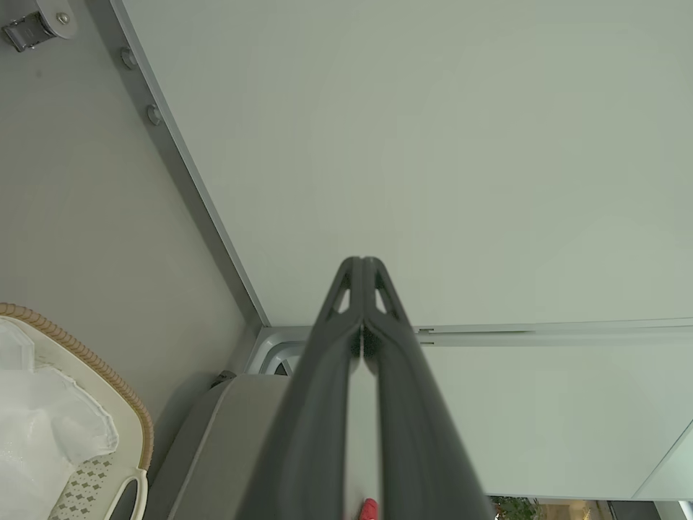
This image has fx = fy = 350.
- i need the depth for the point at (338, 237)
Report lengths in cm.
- 75cm.
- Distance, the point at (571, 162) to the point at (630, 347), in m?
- 0.48m.
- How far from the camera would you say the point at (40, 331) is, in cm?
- 33cm.
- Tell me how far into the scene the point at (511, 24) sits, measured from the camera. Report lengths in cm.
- 50cm.
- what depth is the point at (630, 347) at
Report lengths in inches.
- 30in.
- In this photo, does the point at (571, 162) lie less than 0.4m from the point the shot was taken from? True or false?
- False.
